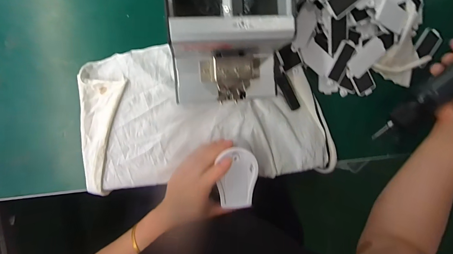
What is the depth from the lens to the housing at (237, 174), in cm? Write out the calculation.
Edge pixels: (236, 146), (236, 209)
True size across the line of sight: about 8.8 cm
Size in pixels = 209 - 146 = 63 px
Focal length: about 260 px
Distance = focal length * true size / size in pixels = 260 * 8.8 / 63 = 36.3 cm
